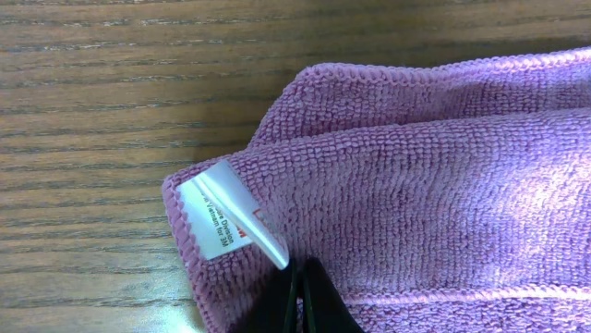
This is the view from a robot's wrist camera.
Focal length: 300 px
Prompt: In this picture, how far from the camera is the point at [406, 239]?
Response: About 9.0 centimeters from the camera.

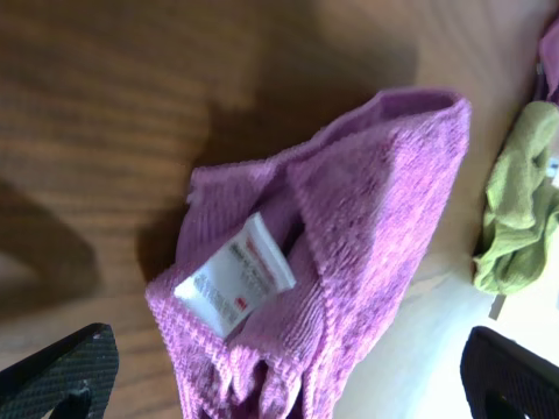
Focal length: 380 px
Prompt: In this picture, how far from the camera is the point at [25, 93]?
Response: About 8.1 centimeters from the camera.

